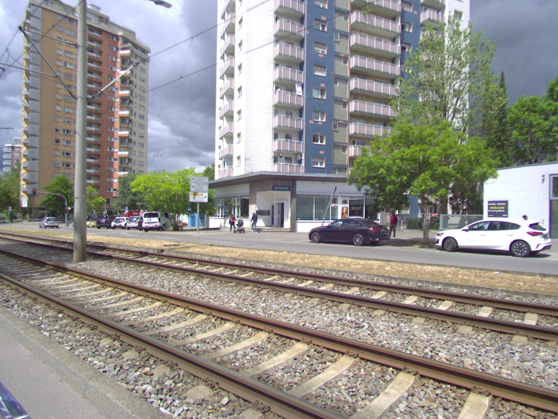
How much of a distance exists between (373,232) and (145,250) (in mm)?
11086

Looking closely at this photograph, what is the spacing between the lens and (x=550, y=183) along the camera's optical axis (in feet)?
79.2

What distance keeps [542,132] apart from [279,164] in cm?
2936

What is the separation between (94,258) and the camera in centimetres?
1377

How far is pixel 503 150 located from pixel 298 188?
23.3m

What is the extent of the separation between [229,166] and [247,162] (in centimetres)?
711

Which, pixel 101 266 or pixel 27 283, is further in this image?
pixel 101 266

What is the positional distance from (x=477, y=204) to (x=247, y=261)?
31.1 m

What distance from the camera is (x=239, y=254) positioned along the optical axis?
13.8 meters

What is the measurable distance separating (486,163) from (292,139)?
1199 inches

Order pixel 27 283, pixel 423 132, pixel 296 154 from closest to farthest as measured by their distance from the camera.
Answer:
pixel 27 283 < pixel 423 132 < pixel 296 154

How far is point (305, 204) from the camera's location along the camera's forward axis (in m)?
31.6

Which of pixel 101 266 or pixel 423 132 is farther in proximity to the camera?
pixel 423 132

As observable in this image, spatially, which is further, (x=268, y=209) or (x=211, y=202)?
(x=211, y=202)

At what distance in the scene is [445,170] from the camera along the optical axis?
16.0m

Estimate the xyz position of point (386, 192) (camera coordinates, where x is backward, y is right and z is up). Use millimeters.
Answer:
(-20895, 6207, 946)

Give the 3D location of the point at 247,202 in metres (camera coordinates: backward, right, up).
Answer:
(-42.00, -3.62, 0.82)

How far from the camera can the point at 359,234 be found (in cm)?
1921

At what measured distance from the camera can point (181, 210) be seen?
3469cm

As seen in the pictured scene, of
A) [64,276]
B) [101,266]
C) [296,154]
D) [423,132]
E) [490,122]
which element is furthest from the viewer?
[296,154]

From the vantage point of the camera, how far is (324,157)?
1754 inches

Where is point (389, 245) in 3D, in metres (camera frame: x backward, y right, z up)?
(-19.69, 6.01, -1.92)

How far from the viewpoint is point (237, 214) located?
37128 millimetres
